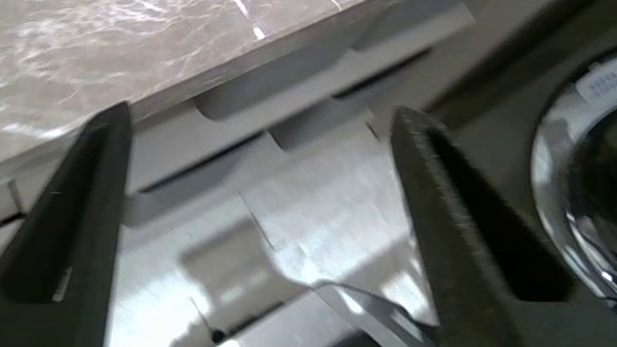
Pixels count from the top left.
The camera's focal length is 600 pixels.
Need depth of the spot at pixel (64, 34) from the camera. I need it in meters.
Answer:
0.369 m.
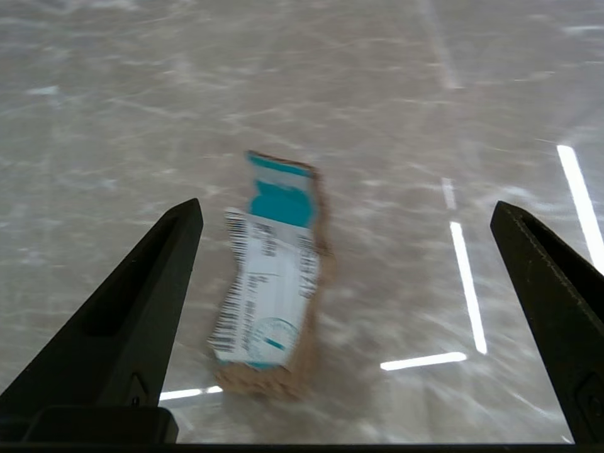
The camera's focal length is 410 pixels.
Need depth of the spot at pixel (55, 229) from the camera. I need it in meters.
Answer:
0.211 m.
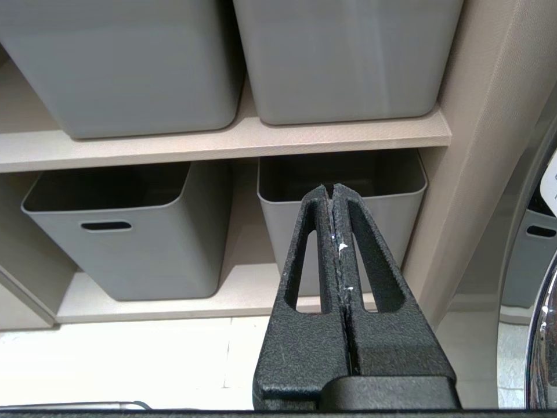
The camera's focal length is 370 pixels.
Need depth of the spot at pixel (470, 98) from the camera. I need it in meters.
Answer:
0.387 m.
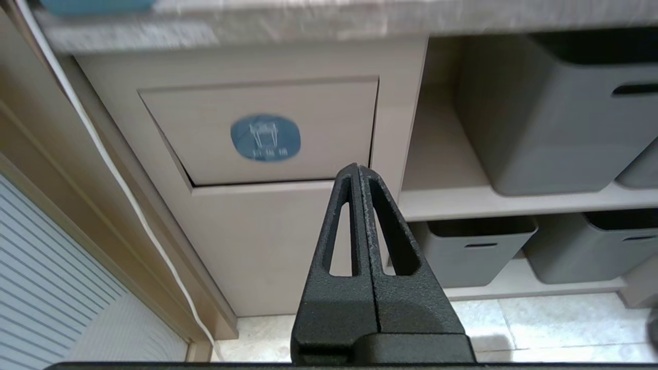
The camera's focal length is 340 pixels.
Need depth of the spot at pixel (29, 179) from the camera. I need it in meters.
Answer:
0.389 m.
